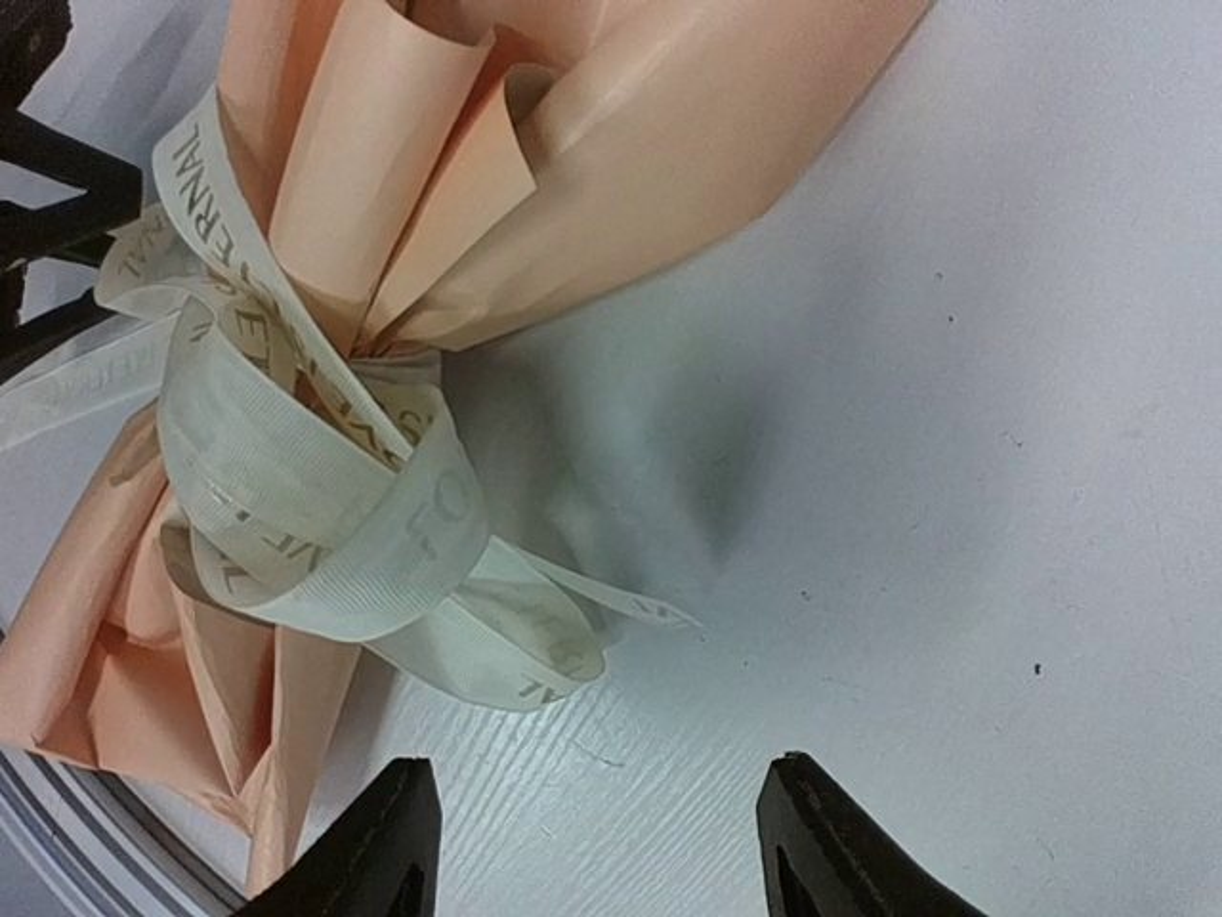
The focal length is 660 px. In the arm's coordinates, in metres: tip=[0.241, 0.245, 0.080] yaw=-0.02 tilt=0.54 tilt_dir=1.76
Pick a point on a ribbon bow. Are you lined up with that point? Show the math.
Ribbon bow: at (363, 518)
Going straight down, the gripper lands at: (642, 661)
Offset right in the image: about -0.050 m
Offset up in the image: about 0.042 m
Image right, in the arm's axes = (cos(yaw), sin(yaw)) = (cos(-0.02), sin(-0.02)) = (1.000, -0.020)
Image up, in the arm's axes = (-sin(yaw), cos(yaw)) = (0.020, 1.000)
Move = offset right * image right + offset up * image up = -0.050 * (1.000, -0.020) + 0.042 * (0.020, 1.000) = (-0.049, 0.043) m
New position = tip + move = (0.241, 0.245) + (-0.049, 0.043) = (0.192, 0.288) m
Length of the move = sqrt((-0.049)^2 + 0.043^2) = 0.065 m
Lined up (within 0.02 m)? 0.065 >= 0.02, so no
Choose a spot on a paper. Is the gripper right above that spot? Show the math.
Paper: at (573, 153)
Going straight down, the gripper lands at: (642, 661)
Offset right in the image: about -0.007 m
Offset up in the image: about 0.108 m
Image right, in the arm's axes = (cos(yaw), sin(yaw)) = (cos(-0.02), sin(-0.02)) = (1.000, -0.020)
Image up, in the arm's axes = (-sin(yaw), cos(yaw)) = (0.020, 1.000)
Move = offset right * image right + offset up * image up = -0.007 * (1.000, -0.020) + 0.108 * (0.020, 1.000) = (-0.005, 0.108) m
New position = tip + move = (0.241, 0.245) + (-0.005, 0.108) = (0.236, 0.353) m
Length of the move = sqrt((-0.005)^2 + 0.108^2) = 0.108 m
Lined up (within 0.02 m)? 0.108 >= 0.02, so no
